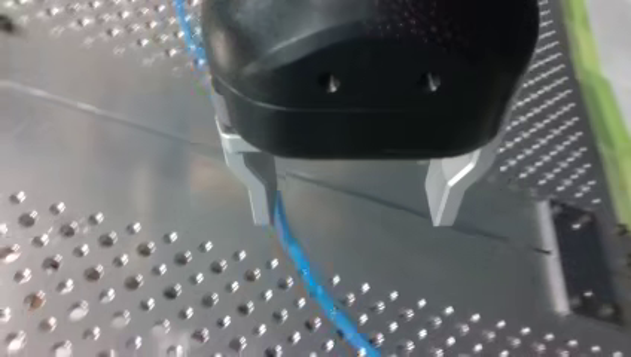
the camera and the surface at 545,268 more than 0.6 m apart? Answer in JSON.
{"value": false}
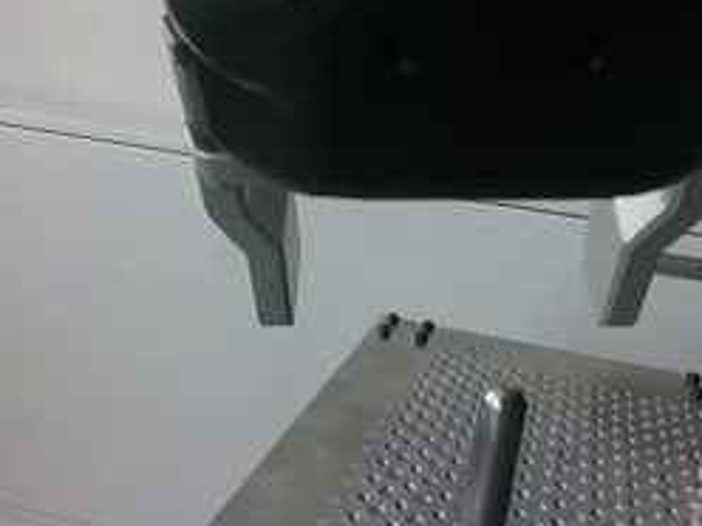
the camera and the upright post located at 496,462 more than 0.12 m apart? Answer in JSON.
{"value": true}
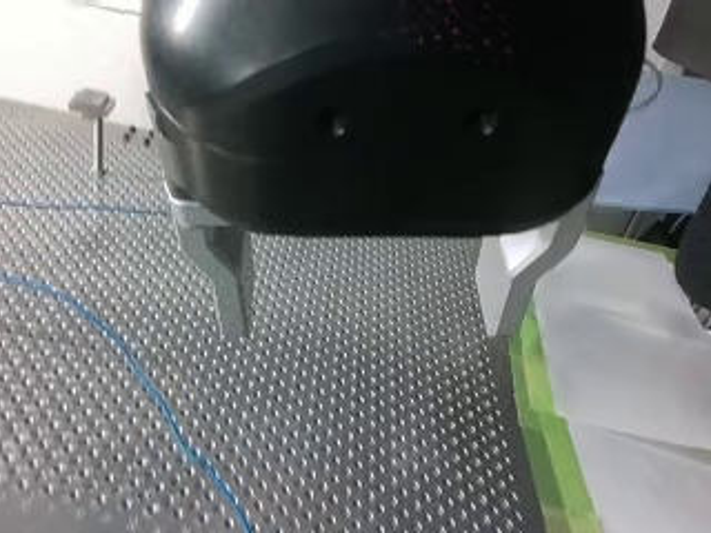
the camera and the flat fork clip located at 94,107 more than 0.3 m apart? Answer in JSON.
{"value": true}
